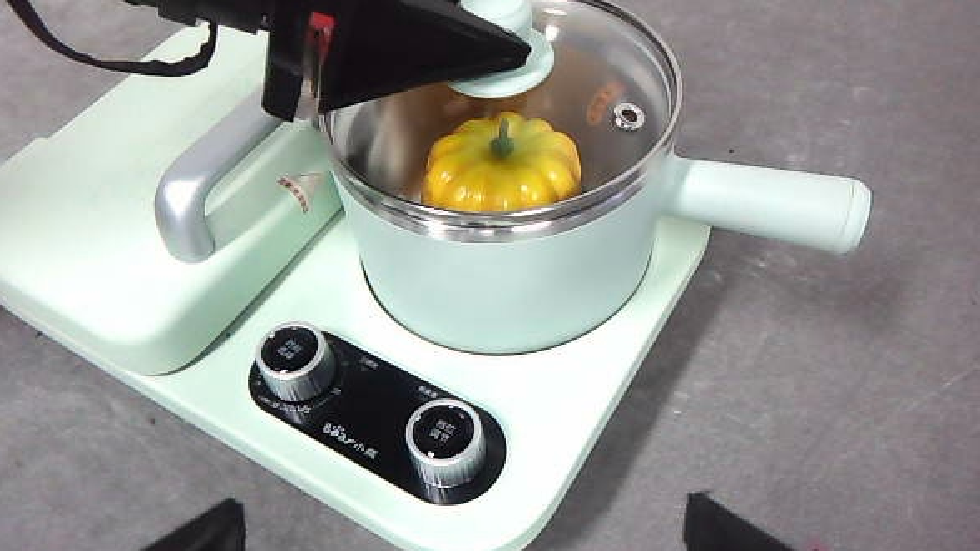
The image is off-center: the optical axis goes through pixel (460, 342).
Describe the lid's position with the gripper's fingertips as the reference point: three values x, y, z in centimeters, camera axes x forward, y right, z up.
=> (22.1, 6.2, 15.4)
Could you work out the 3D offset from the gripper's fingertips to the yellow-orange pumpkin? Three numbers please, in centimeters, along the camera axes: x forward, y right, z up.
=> (23.4, 1.8, 11.3)
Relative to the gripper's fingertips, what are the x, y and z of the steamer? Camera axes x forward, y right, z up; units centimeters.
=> (19.4, 2.2, 5.3)
